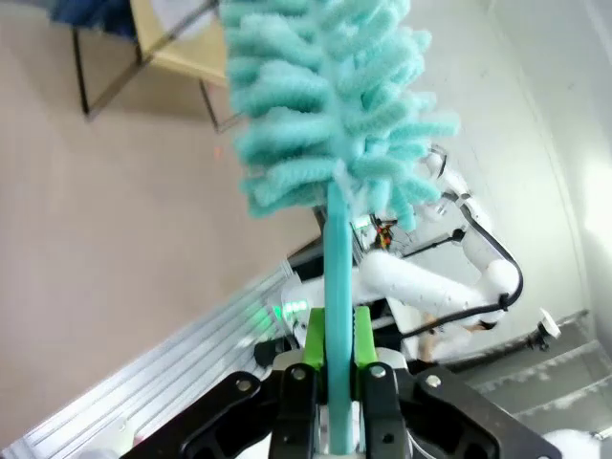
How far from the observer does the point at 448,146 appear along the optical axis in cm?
334.6

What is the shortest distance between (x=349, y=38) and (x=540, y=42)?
3.236 m

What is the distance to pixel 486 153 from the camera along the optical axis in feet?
10.489

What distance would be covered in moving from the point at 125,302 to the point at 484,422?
49.7 centimetres

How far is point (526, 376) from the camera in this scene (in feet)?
9.237

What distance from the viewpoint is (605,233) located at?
2.221 m

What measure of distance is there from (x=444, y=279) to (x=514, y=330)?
3415 mm

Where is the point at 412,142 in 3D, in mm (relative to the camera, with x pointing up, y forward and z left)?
(30, 106, -34)

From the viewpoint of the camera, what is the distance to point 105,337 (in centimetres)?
40.5

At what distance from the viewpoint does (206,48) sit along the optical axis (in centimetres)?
56.9

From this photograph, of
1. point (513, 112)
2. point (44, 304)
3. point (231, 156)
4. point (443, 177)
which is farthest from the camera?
point (513, 112)

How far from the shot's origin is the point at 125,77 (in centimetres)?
58.1

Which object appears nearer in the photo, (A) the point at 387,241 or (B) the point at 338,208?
(B) the point at 338,208

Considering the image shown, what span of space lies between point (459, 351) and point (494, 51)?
2952 millimetres

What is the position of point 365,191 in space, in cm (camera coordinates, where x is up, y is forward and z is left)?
(1.3, 10.2, -1.8)

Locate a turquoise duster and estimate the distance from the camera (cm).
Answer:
(325, 105), 9.3 cm

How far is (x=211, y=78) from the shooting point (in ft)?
1.901

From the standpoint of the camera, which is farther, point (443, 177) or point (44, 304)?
point (443, 177)
